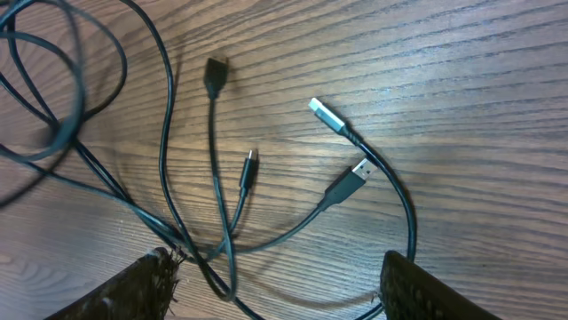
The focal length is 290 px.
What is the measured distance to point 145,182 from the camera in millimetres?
280

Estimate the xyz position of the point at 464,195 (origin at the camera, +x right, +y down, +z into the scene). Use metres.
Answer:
(0.109, 0.022, 0.171)

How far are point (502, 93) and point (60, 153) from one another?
0.419 metres

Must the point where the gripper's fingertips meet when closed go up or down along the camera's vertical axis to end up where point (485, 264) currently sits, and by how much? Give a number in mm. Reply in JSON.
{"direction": "down", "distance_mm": 28}

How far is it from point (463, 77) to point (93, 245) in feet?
1.274

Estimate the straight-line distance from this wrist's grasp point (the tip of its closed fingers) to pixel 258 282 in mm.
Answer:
161

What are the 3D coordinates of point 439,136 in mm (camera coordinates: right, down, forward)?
(95, -13, 173)

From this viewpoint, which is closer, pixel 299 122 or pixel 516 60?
pixel 516 60

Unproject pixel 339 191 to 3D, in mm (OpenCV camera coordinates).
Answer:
(40, 23, 198)

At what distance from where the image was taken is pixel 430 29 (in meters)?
0.168

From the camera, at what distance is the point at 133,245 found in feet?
0.980

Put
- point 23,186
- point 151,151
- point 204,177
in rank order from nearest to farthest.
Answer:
1. point 204,177
2. point 151,151
3. point 23,186

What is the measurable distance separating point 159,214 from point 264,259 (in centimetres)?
11.6

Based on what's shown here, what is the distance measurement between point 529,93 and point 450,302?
5.81 inches

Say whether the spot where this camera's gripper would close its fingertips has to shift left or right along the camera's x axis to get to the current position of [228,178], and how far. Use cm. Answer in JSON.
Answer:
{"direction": "left", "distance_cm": 4.4}

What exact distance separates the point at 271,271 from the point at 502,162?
0.176 metres

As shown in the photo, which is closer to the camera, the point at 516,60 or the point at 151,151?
the point at 516,60

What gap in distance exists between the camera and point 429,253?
182mm

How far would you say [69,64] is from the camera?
30.7 centimetres

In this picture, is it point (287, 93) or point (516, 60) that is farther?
point (287, 93)

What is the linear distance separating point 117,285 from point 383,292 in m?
0.078

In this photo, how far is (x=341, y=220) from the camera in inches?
8.04

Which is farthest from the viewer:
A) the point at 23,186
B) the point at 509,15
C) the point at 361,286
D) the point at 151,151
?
the point at 23,186

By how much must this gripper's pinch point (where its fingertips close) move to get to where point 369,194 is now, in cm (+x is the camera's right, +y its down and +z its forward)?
(5.9, -1.1, 9.9)

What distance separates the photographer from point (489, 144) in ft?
0.534

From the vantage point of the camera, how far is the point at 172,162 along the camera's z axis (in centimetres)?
26.3

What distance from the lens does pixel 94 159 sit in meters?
0.308
